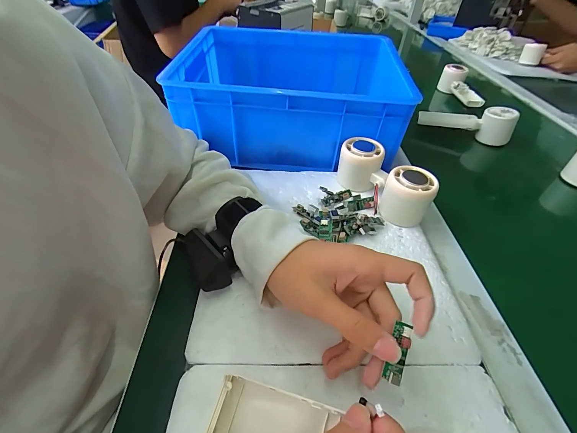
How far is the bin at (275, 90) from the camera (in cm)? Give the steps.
Edge pixels: (161, 87), (423, 99)
True span: about 44.2 cm
Span in pixels = sqrt((423 - 161)^2 + (99 - 87)^2) = 262 px
Focal length: about 290 px
Distance = focal length * true span / span in pixels = 290 * 44.2 / 262 = 48.9 cm
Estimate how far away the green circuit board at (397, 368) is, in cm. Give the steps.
Edge pixels: (405, 323), (390, 383)
True span: about 4.2 cm
Span in pixels = sqrt((405 - 390)^2 + (383 - 323)^2) = 62 px
Distance = focal length * true span / span in pixels = 290 * 4.2 / 62 = 19.6 cm
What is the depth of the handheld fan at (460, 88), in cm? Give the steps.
Edge pixels: (440, 76), (484, 101)
True span: about 12.2 cm
Span in pixels = sqrt((484 - 440)^2 + (101 - 76)^2) = 51 px
Distance = focal length * true span / span in pixels = 290 * 12.2 / 51 = 69.4 cm
